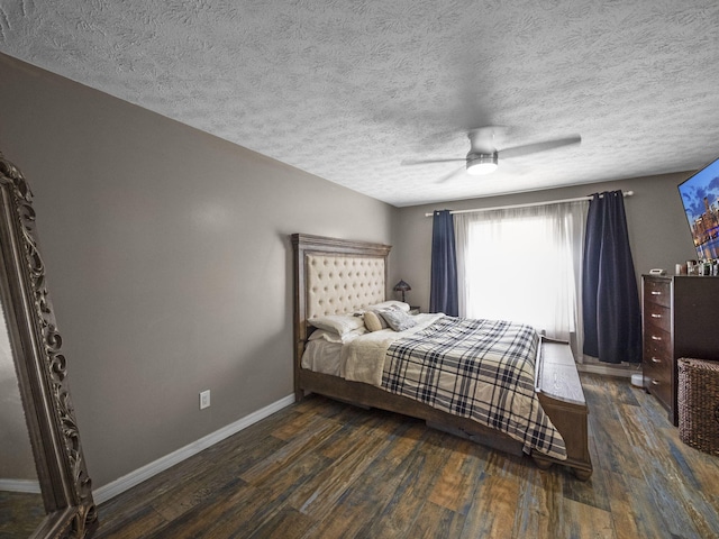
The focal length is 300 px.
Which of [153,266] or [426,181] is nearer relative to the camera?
[153,266]

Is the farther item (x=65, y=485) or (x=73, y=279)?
(x=73, y=279)

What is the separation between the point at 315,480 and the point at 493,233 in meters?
3.66

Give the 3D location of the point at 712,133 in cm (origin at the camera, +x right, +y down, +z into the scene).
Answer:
(271, -105, 233)

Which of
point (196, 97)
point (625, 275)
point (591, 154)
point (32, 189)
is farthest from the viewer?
point (625, 275)

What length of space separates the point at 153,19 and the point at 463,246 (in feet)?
13.3

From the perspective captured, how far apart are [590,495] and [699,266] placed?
86.9 inches

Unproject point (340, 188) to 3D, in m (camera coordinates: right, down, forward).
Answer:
(-0.23, -1.00, 3.71)

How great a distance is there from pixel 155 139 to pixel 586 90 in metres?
2.66

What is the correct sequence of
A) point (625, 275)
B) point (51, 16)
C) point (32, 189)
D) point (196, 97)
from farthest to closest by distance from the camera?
point (625, 275) > point (196, 97) > point (32, 189) > point (51, 16)

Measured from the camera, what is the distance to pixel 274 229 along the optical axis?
283 centimetres

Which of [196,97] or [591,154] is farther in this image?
[591,154]

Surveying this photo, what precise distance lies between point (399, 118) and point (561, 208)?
289 centimetres

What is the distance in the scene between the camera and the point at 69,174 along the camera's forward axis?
5.34 feet

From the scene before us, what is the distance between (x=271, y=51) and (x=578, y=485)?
9.60ft

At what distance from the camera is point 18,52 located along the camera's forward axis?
1403mm

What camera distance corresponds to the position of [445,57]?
1.45 metres

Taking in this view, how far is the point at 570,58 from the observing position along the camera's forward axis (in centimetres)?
146

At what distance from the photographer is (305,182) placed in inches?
125

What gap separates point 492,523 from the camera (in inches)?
61.9

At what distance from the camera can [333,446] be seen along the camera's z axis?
7.51 ft

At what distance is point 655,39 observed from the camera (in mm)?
1337

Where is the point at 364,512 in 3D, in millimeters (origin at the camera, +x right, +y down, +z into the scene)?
(28, 1332, 1661)
